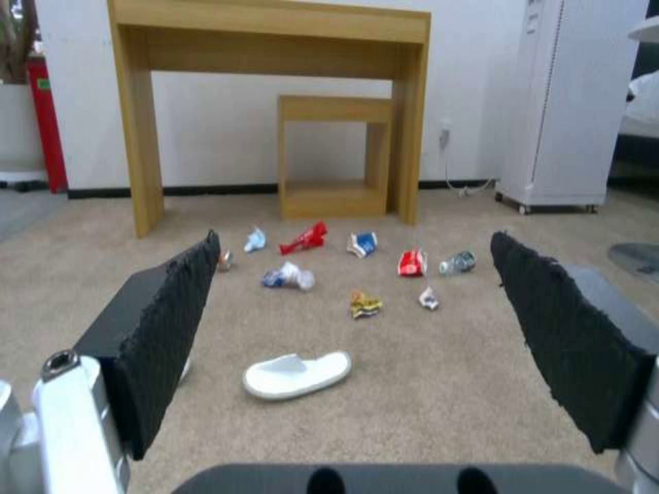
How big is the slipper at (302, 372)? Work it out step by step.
Actual size ~ 25.4 cm
Edges: (246, 388), (350, 359)
Size in the image = sqrt((350 - 246)**2 + (388 - 359)**2) = 108 px
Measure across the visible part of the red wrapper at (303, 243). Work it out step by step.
Actual size ~ 20.5 cm
Edges: (283, 255), (326, 230)
Size in the image = sqrt((326 - 283)**2 + (255 - 230)**2) = 50 px
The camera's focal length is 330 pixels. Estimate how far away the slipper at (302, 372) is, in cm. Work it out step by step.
Depth = focal length * actual size / size in the image = 330 * 25.4 / 108 = 77.6 cm
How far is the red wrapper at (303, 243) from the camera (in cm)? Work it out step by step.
Depth = focal length * actual size / size in the image = 330 * 20.5 / 50 = 135.3 cm
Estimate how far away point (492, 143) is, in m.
2.40
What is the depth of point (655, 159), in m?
2.30
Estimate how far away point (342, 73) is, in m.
1.84
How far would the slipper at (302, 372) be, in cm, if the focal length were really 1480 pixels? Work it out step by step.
Depth = focal length * actual size / size in the image = 1480 * 25.4 / 108 = 348.1 cm
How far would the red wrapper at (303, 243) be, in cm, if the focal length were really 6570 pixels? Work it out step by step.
Depth = focal length * actual size / size in the image = 6570 * 20.5 / 50 = 2693.7 cm
